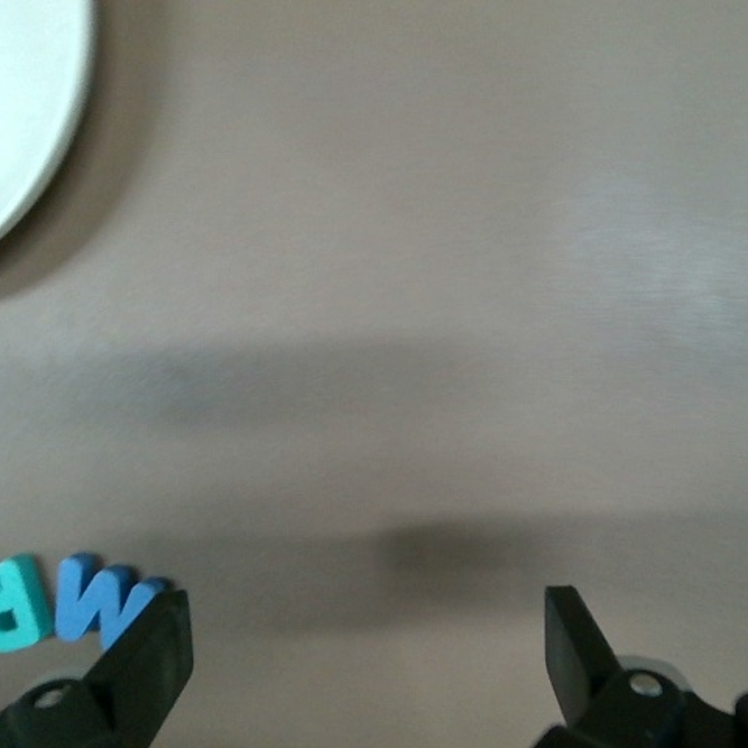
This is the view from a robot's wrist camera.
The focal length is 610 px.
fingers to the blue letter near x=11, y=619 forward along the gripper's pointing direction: 6.9cm
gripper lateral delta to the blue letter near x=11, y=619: 14.6cm to the left
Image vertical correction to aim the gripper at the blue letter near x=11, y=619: down
